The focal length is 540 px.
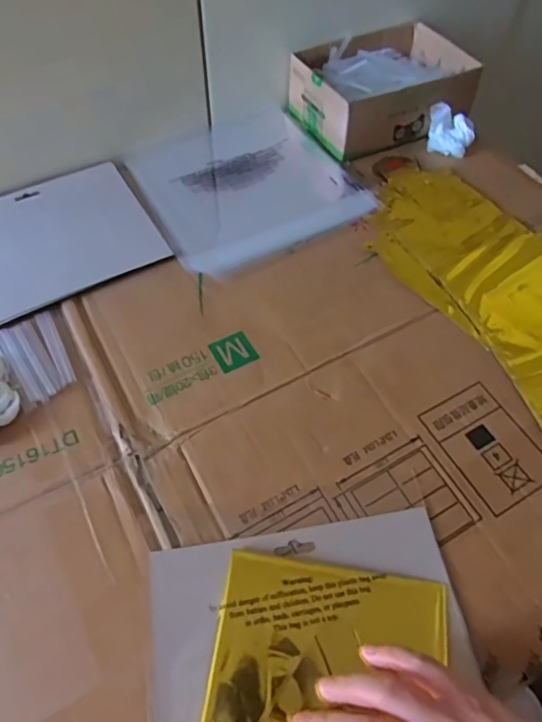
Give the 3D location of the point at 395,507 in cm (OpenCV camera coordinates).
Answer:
(8.9, 10.5, 39.0)

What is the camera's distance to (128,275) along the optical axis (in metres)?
0.506

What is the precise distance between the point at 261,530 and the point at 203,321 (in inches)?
7.44

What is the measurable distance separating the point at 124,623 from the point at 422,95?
587 millimetres

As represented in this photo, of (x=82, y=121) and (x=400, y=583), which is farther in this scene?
(x=82, y=121)

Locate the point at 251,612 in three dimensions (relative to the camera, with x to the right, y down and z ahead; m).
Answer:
(-0.012, 0.156, 0.341)

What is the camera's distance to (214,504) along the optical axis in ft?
1.268

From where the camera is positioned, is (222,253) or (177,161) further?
(177,161)

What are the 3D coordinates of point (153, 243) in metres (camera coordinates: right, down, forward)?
(-0.115, -0.115, 0.521)

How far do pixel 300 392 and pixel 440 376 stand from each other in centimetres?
11.8

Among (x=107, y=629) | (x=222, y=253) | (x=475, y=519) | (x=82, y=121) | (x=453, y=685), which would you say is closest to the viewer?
(x=453, y=685)

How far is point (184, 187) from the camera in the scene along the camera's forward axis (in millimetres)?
571

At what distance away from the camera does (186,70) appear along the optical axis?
0.673 meters

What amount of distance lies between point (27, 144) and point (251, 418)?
49.1 centimetres

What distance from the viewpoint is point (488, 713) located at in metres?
0.288

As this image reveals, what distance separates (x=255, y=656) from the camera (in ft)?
1.076

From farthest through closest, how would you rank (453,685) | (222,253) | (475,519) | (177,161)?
(177,161) > (222,253) > (475,519) > (453,685)

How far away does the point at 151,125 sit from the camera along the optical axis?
2.310 ft

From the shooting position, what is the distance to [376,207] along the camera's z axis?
21.76 inches

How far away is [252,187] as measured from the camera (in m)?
0.574

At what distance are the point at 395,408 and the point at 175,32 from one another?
0.536m

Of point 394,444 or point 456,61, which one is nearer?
point 394,444

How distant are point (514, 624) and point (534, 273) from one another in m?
0.295
